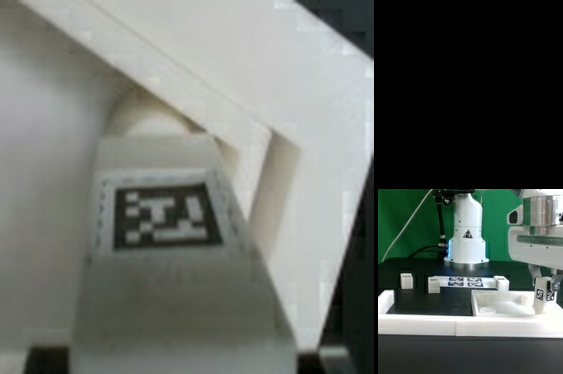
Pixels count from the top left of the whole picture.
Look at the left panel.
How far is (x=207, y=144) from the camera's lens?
12.7 cm

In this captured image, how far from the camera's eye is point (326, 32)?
0.13m

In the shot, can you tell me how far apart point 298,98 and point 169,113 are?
0.119ft

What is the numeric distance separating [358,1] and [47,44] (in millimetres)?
104

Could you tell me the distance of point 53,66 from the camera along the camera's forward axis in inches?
5.64

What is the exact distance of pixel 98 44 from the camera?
0.12m

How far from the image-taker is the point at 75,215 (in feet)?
0.50

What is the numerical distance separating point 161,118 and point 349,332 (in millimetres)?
92

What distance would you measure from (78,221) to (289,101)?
74 mm

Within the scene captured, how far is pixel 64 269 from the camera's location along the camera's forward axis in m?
0.16

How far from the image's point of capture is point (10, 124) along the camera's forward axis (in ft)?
0.47

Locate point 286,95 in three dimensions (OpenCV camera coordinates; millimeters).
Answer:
(28, -14, 129)

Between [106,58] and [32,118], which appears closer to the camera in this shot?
[106,58]

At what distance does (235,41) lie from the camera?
12.4 cm

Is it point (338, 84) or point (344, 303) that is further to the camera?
point (344, 303)

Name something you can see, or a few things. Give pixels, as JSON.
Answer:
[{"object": "leg", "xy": [175, 284]}]

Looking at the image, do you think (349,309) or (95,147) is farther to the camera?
(349,309)

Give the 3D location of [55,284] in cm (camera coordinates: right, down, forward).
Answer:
(-4.6, 1.9, 15.6)
